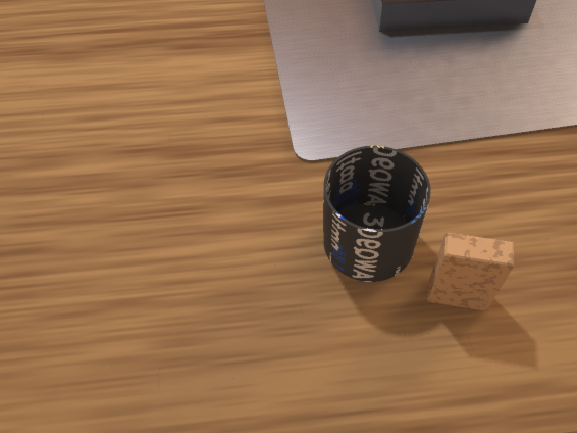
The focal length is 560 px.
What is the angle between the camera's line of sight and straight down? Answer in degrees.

34 degrees

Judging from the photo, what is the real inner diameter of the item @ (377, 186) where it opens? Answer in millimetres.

51 mm

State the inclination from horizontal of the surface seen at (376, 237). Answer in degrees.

90 degrees

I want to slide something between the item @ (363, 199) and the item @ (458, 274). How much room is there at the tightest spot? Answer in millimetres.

14 mm

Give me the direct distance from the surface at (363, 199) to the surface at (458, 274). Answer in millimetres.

82 mm

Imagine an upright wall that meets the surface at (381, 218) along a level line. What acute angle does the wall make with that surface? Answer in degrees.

90 degrees

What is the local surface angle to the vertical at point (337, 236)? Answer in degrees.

1 degree

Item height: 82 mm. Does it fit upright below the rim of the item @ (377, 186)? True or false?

false

